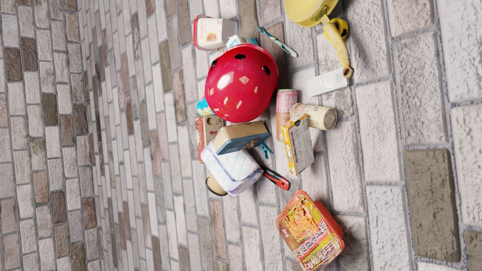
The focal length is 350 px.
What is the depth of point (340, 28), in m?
0.82
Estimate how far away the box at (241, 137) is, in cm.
104.3
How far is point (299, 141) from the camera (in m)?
0.88
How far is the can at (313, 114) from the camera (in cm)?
89.6
